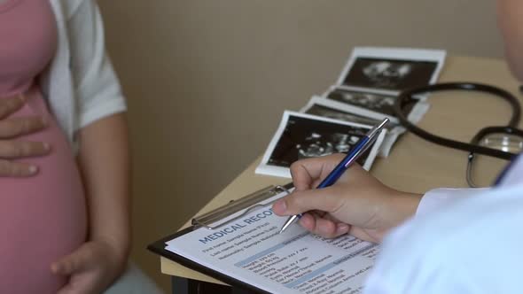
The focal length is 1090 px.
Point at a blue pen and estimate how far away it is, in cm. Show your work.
Pixel: (345, 164)
Endpoints: (279, 233), (387, 119)
Apparent span = √((387 - 279)² + (233 - 119)²) = 157 px
Real span ≈ 13.4 cm
Distance from the camera = focal length · real span / apparent span = 1090 · 13.4 / 157 = 93.0 cm
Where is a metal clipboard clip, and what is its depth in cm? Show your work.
Pixel: (238, 206)
Endpoints: (194, 226), (292, 184)
Apparent span = √((292 - 194)² + (226 - 184)²) = 107 px
Real span ≈ 9.3 cm
Distance from the camera = focal length · real span / apparent span = 1090 · 9.3 / 107 = 94.7 cm
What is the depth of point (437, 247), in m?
0.594
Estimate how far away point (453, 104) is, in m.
1.213
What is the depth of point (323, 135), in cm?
109.4
